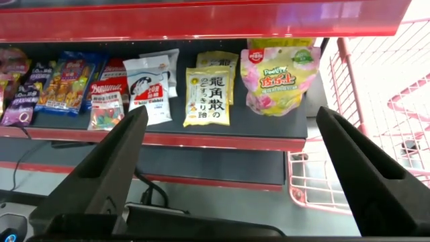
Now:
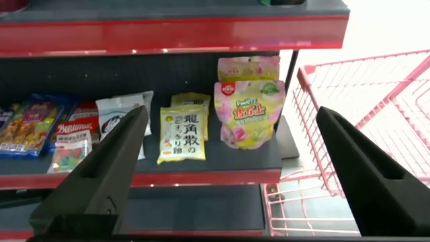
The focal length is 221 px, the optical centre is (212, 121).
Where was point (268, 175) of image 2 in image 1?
[293, 143]
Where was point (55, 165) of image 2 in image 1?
[93, 123]
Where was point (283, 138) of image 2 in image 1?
[314, 95]
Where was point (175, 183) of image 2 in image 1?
[202, 145]
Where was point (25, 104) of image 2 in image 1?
[61, 62]
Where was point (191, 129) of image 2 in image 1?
[217, 93]
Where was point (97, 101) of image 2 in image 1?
[124, 62]
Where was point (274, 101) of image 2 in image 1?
[306, 71]
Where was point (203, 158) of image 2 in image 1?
[227, 123]
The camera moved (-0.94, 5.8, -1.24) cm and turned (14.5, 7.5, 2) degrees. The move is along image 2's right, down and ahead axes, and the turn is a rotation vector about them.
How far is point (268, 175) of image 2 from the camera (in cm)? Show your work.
Same point in image 1: (293, 143)
Lens distortion: small
Corrected for the turn = (293, 143) rotated by (-14.5, -7.5, -2) degrees = (267, 198)
Parallax in y = 198 - 175 = 23 px
Pixels from centre = 198 - 121 = 77 px
Depth = (focal length * move down - pixels from centre * move ahead) / parallax = (221 * 5.8 - 77 * (-1.24)) / 23 = (1281.8 - (-95.48)) / 23 = 1377.28 / 23 = 59.9 cm
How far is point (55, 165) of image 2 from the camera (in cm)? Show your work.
Same point in image 1: (93, 123)
Lens distortion: small
Corrected for the turn = (93, 123) rotated by (-14.5, -7.5, -2) degrees = (48, 188)
Parallax in y = 188 - 165 = 23 px
Pixels from centre = 188 - 121 = 67 px
Depth = (focal length * move down - pixels from centre * move ahead) / parallax = (221 * 5.8 - 67 * (-1.24)) / 23 = (1281.8 - (-83.08)) / 23 = 1364.88 / 23 = 59.3 cm
